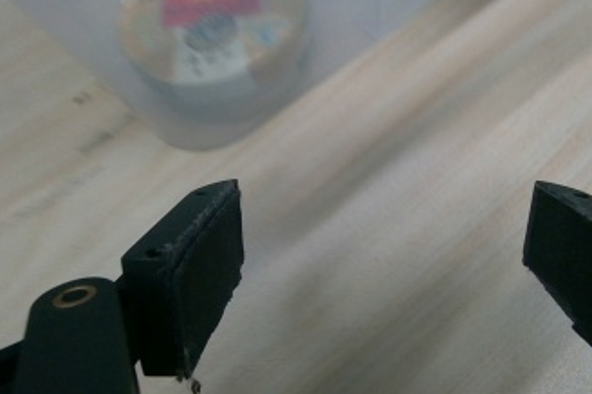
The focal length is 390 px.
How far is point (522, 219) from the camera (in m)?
0.134
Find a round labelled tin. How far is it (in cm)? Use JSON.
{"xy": [215, 37], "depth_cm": 13.8}
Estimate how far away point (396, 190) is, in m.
0.141
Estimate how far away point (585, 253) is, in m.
0.078
